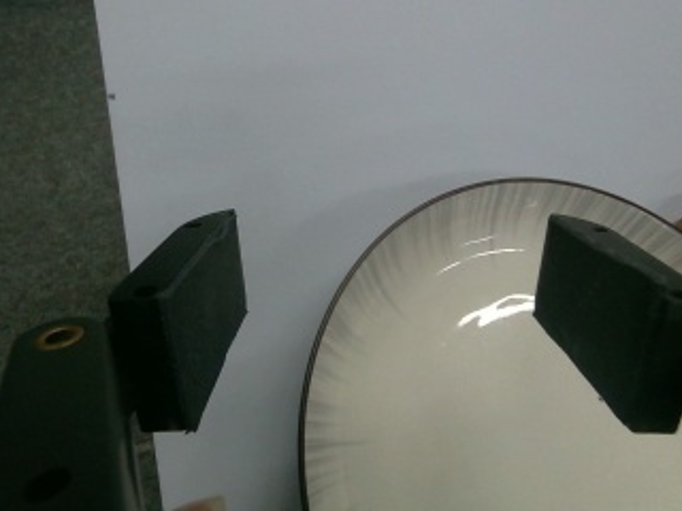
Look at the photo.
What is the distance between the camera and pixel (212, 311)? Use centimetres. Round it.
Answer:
approximately 9 cm
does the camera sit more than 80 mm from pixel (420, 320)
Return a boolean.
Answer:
true
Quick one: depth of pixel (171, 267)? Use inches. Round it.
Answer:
approximately 3 in
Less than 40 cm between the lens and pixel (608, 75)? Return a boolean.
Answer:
true
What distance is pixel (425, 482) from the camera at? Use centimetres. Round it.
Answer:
approximately 15 cm
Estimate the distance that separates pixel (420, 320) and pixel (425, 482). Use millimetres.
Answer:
approximately 54 mm
